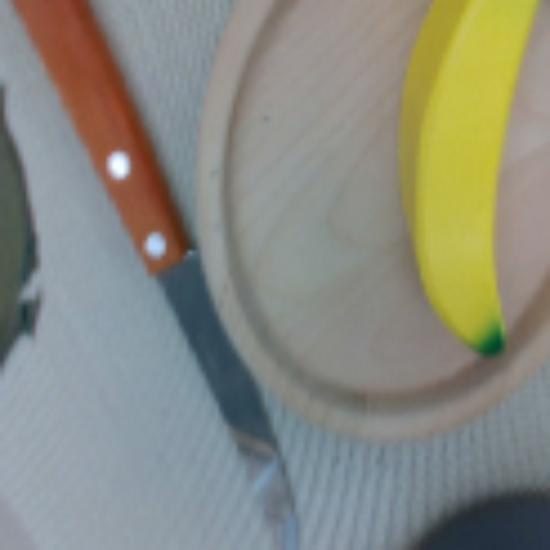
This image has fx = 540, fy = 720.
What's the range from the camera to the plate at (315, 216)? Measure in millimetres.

around 179 mm

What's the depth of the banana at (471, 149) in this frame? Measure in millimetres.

around 151 mm

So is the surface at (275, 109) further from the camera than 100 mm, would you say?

yes

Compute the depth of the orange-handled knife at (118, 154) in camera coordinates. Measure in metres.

around 0.175 m

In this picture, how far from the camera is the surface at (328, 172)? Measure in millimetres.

around 175 mm

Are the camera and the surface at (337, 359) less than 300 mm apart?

yes

